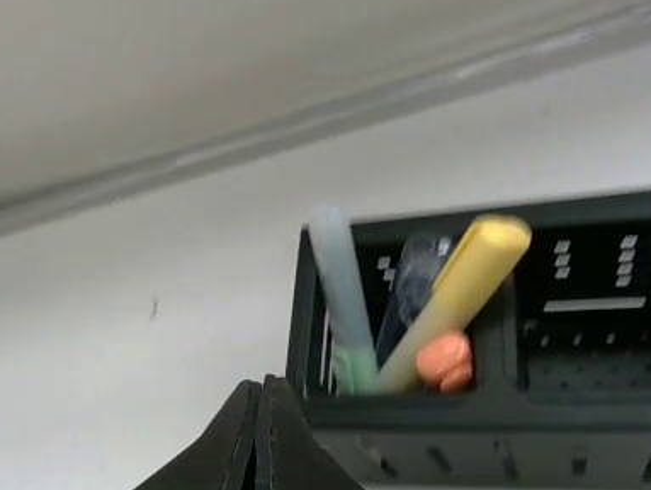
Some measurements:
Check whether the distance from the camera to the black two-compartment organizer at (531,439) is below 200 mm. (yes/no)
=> No.
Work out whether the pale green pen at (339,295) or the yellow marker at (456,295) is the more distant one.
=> The pale green pen is the farther one.
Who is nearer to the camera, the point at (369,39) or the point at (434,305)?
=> The nearer one is the point at (434,305).
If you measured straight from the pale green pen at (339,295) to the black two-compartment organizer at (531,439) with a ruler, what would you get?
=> Roughly 105 mm.
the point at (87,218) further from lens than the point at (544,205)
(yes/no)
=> Yes.
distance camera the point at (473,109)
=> 515 mm, roughly.
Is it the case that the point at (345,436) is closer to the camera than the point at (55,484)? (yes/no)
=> Yes.
